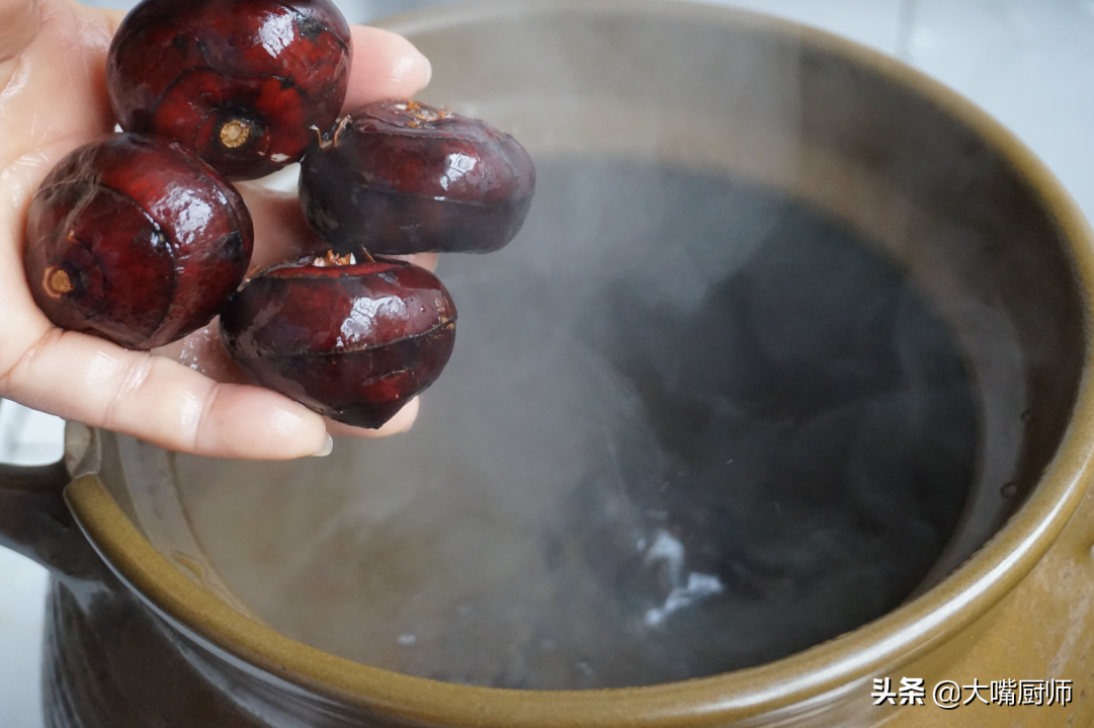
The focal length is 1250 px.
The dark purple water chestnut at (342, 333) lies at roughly 0.21 m from the camera.
